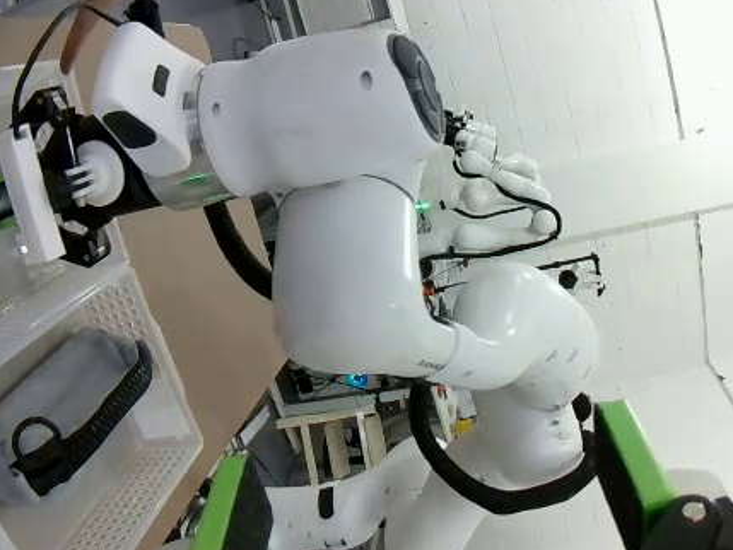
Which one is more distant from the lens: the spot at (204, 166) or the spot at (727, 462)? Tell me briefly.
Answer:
The spot at (727, 462), by depth.
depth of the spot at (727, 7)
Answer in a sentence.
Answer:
The spot at (727, 7) sits about 3.30 meters away.
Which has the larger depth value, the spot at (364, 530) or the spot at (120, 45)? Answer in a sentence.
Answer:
The spot at (364, 530) is deeper.
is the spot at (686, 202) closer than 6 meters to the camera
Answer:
Yes
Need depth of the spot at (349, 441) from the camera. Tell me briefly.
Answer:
3.25 meters or so.
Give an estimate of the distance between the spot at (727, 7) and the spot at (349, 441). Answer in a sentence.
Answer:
That's roughly 3.58 meters.
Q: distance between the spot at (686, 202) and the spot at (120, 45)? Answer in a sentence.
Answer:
They're about 4.23 meters apart.
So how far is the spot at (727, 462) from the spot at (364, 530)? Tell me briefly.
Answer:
3.06 meters or so.
